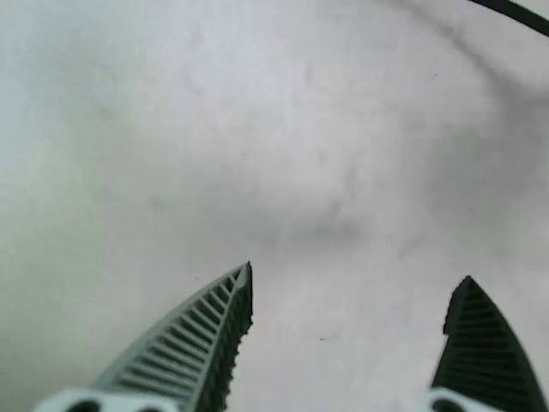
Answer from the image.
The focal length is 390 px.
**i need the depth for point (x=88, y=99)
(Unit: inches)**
6.9 in

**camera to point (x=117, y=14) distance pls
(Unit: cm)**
17.8 cm

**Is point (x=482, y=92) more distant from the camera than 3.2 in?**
Yes

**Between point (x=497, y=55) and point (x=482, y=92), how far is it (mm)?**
17 mm

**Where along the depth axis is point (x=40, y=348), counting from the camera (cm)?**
16.8 cm

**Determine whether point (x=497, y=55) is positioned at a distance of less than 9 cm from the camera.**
No

